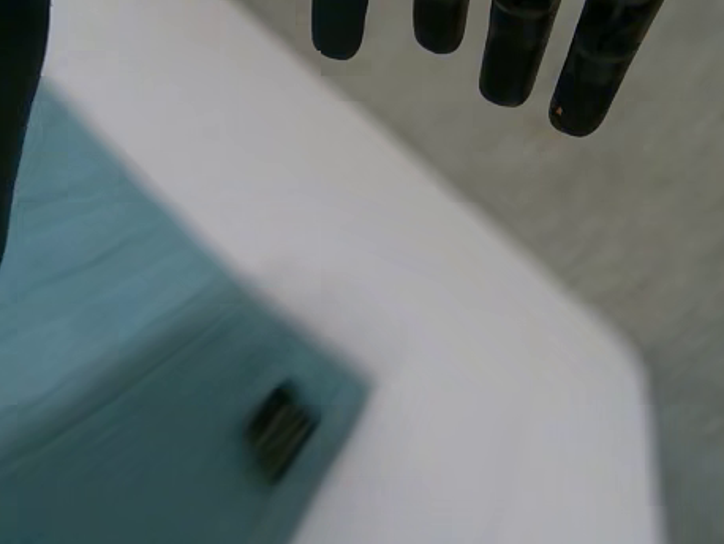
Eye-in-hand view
Camera distance of the spot at [253, 528]?
Options: 7.8cm | 13.7cm | 24.0cm
24.0cm
Camera distance of the spot at [652, 253]?
Options: 63.0cm | 41.3cm
63.0cm
Camera distance of the spot at [275, 263]?
Options: 36.8cm | 18.5cm
36.8cm
